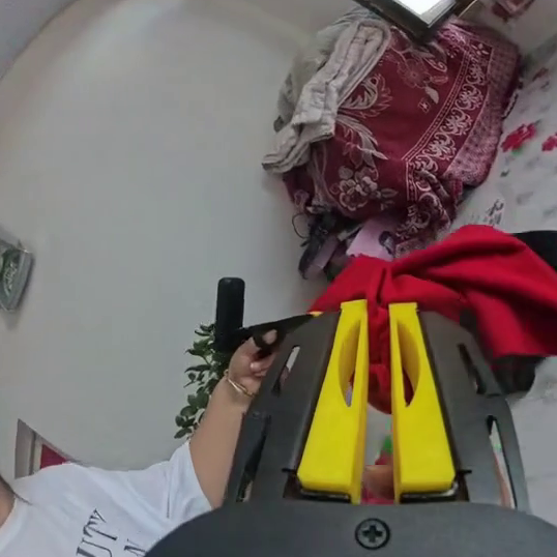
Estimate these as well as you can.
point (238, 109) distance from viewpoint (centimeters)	126.7
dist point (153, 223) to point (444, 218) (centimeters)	110.4
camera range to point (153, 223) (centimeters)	119.1
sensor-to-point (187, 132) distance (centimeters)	123.5
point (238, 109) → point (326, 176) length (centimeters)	69.2
